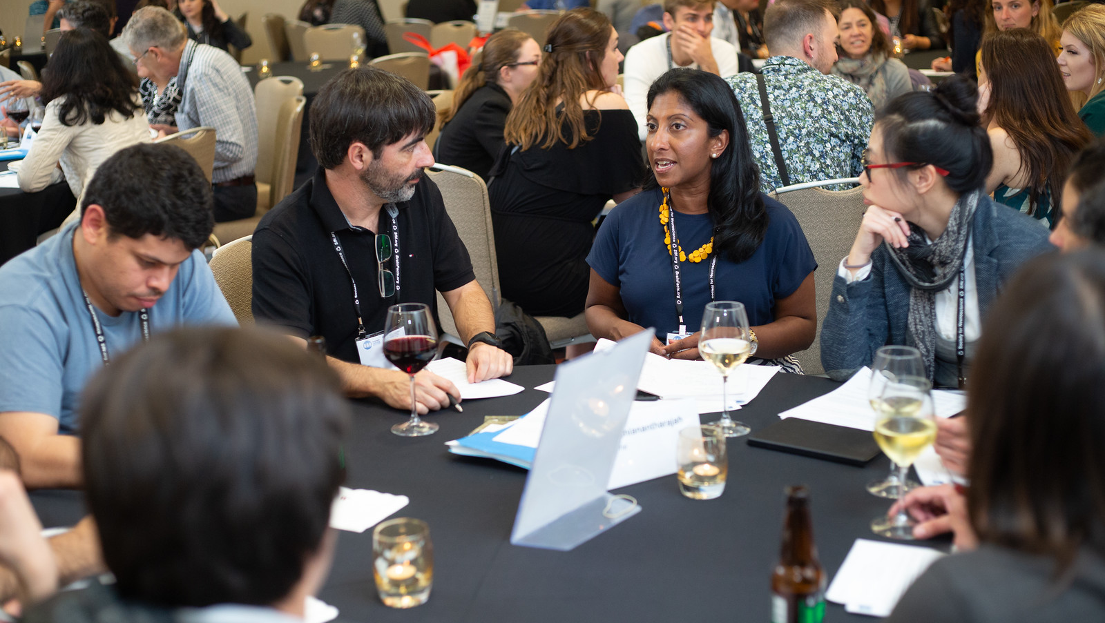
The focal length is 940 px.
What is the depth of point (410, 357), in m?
1.703
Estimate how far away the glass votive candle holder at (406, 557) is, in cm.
111.2
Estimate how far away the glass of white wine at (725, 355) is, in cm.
165.7
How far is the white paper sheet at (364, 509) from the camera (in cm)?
136.1
